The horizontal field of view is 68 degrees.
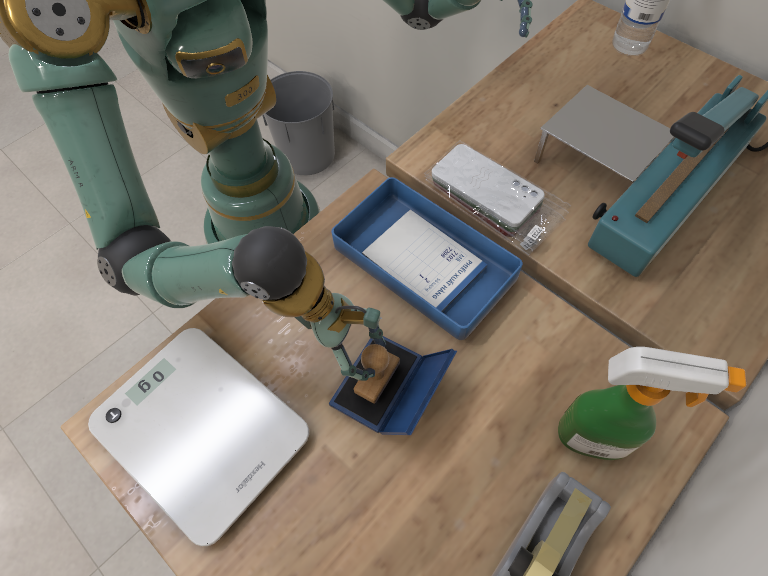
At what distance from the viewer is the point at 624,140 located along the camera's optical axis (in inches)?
31.24

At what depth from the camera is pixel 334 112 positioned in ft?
6.749

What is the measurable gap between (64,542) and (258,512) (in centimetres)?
111.1

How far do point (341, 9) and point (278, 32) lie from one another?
0.421m

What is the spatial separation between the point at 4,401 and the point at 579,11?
1.763 m

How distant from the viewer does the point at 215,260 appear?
1.737ft

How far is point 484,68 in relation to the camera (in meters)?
1.416

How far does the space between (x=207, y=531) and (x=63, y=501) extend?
1.127 metres

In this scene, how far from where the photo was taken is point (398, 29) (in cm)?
154.4

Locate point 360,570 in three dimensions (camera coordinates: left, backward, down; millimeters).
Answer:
(25, -594, 297)

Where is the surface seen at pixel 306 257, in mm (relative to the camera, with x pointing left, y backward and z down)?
(71, -521, -28)

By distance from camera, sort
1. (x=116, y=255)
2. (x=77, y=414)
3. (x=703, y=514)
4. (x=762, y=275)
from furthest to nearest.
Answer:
(x=762, y=275) > (x=77, y=414) > (x=116, y=255) > (x=703, y=514)

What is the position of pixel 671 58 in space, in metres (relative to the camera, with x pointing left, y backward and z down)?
(-0.497, -0.977, -0.396)

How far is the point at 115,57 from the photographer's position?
2.357 metres

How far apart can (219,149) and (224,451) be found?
49.1 centimetres

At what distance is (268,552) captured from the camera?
605mm

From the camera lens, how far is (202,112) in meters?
0.789

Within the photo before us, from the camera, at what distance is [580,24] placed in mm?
1029

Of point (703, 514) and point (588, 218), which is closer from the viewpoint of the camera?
point (703, 514)

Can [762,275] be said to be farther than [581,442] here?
Yes

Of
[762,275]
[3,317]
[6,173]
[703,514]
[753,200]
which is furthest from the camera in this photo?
[6,173]

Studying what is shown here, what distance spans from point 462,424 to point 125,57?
7.670 ft

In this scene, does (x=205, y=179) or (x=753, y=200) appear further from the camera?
(x=205, y=179)
